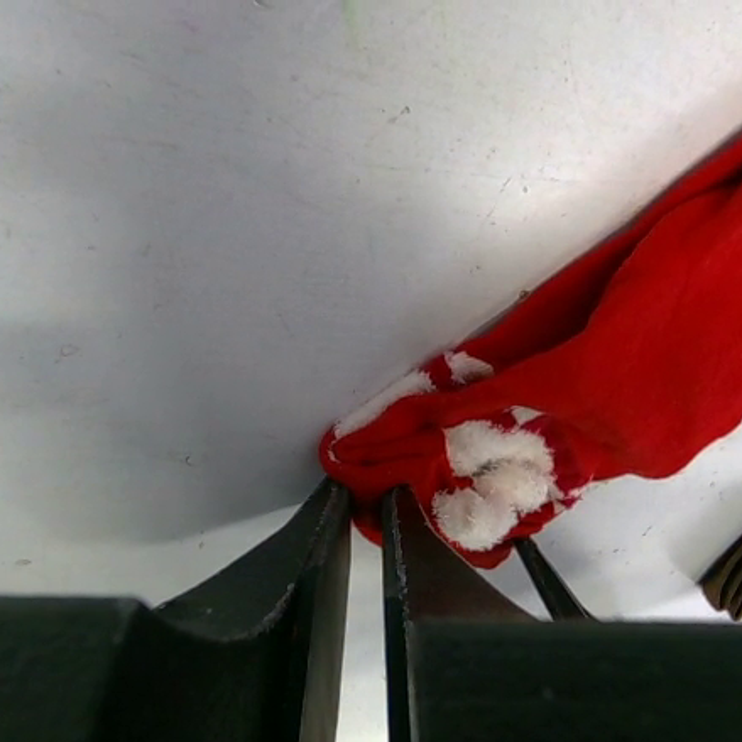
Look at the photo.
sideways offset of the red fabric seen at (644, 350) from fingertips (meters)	right: 0.063
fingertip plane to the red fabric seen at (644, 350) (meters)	0.026
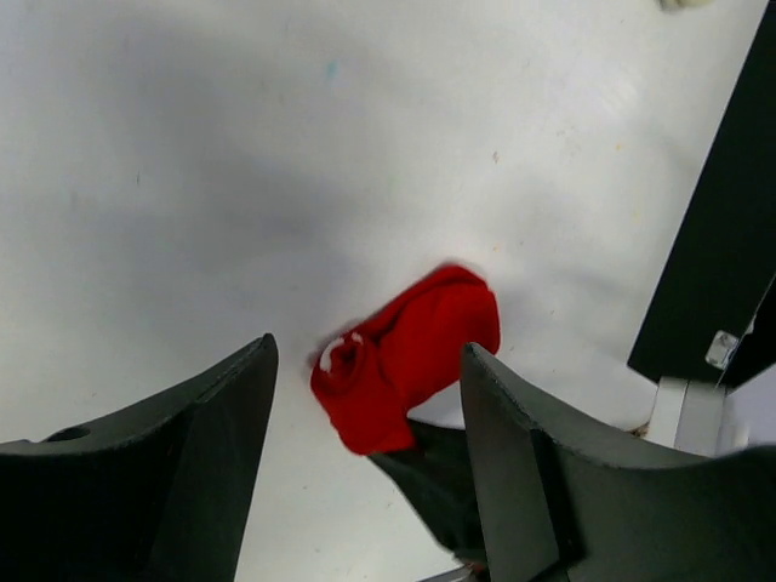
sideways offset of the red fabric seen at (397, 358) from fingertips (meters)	right: 0.011
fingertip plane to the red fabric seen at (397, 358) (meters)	0.054
